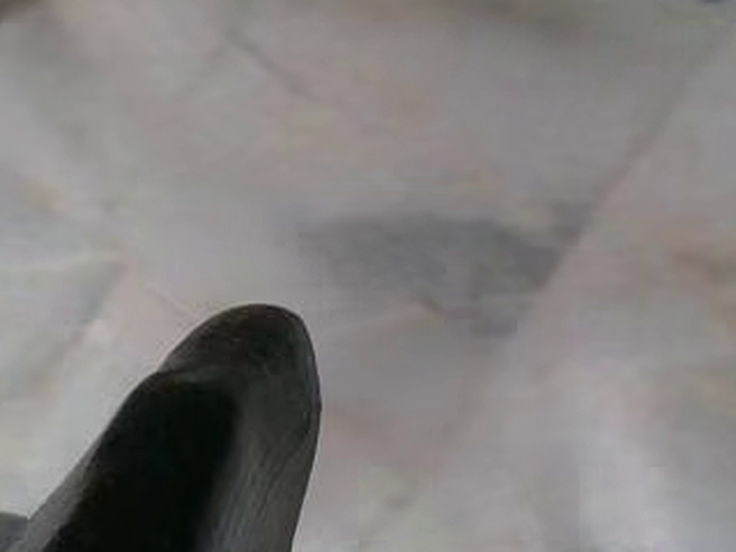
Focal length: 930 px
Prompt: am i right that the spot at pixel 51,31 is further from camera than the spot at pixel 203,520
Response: Yes

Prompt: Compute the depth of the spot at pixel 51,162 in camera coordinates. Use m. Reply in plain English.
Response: It's 0.777m away.

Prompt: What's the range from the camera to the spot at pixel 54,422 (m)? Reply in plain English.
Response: It's roughly 0.714m from the lens.

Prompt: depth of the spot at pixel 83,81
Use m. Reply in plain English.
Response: I'd say 0.794m.

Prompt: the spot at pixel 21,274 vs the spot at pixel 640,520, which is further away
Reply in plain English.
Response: I'd go with the spot at pixel 21,274.

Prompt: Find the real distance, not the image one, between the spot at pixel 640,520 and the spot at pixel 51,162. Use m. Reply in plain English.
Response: About 0.532m, straight-line.

